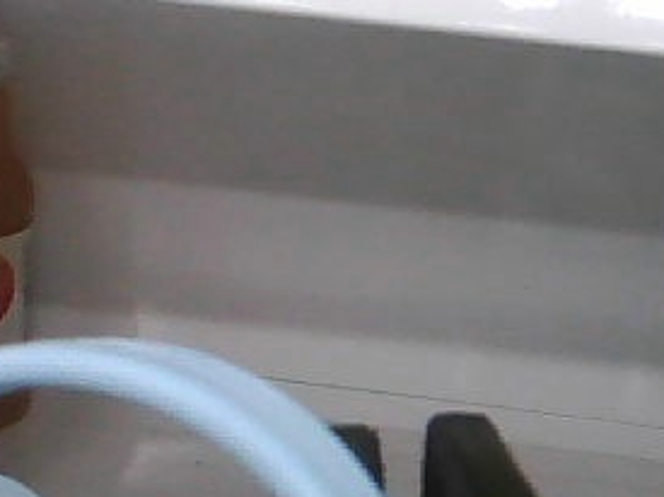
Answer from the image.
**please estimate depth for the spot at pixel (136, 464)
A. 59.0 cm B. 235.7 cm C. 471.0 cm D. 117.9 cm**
A

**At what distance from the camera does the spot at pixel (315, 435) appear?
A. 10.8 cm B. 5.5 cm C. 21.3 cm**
A

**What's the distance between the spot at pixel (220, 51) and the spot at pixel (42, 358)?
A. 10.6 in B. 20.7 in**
B

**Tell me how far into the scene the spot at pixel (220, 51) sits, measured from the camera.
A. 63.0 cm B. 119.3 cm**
A

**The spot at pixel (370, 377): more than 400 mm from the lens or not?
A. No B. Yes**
B

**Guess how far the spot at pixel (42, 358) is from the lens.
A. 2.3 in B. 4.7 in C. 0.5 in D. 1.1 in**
B

